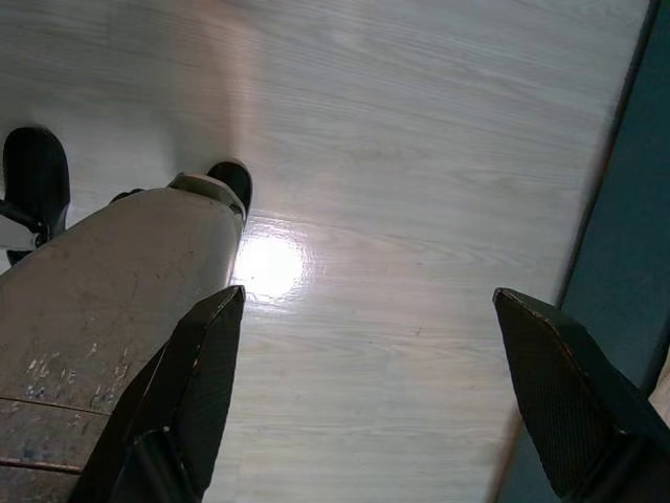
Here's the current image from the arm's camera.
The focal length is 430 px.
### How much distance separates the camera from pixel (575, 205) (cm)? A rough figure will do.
66

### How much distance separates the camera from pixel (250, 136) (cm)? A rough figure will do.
54

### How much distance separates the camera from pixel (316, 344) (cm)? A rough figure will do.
65

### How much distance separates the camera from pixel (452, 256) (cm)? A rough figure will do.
64

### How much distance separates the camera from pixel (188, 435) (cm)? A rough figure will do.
7

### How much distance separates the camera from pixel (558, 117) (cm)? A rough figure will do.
61

